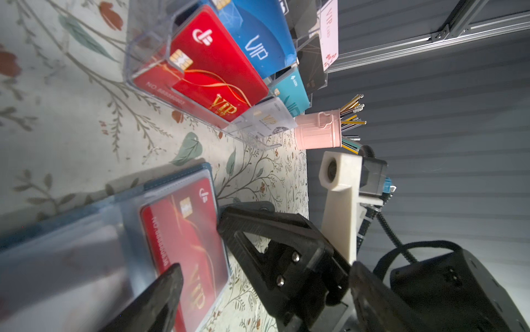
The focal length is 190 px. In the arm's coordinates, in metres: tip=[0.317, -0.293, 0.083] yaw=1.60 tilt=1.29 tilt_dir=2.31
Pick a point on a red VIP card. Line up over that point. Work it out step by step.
Red VIP card: pixel (179, 219)
Spot straight below the gripper: (162, 261)
Error right in the image ≈ -0.002 m
Error up in the image ≈ 0.024 m
Image right, in the arm's axes = (cos(yaw), sin(yaw)) = (cos(1.60), sin(1.60)) = (-0.029, 1.000)
Image up, in the arm's axes = (-sin(yaw), cos(yaw)) = (-1.000, -0.029)
Move = error right × image right + error up × image up = -0.002 × (-0.029, 1.000) + 0.024 × (-1.000, -0.029) = (-0.024, -0.003) m
Target = tip + move = (0.317, -0.293) + (-0.024, -0.003) = (0.293, -0.296) m
Distance to move = √((-0.024)² + (-0.003)²) = 0.024 m
Lined up to begin with (within 0.02 m)? 0.024 ≥ 0.02, so no
